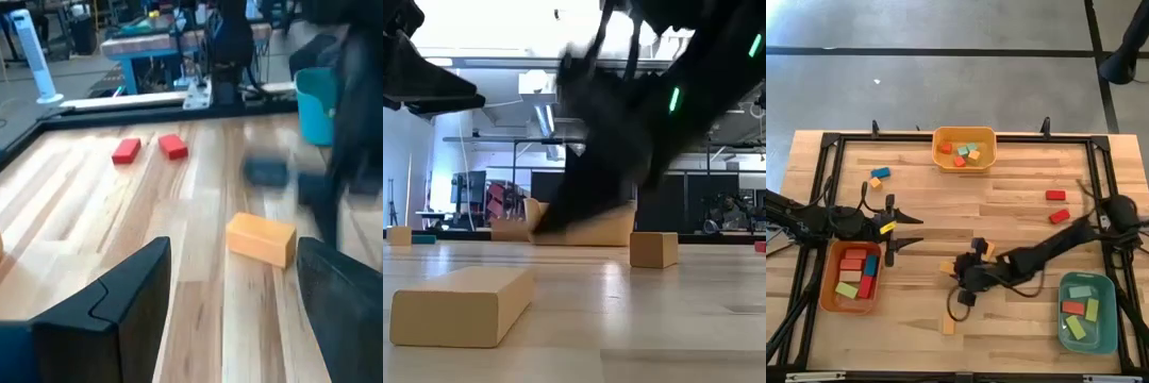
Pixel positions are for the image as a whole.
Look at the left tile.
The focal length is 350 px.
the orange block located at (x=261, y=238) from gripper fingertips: 206mm
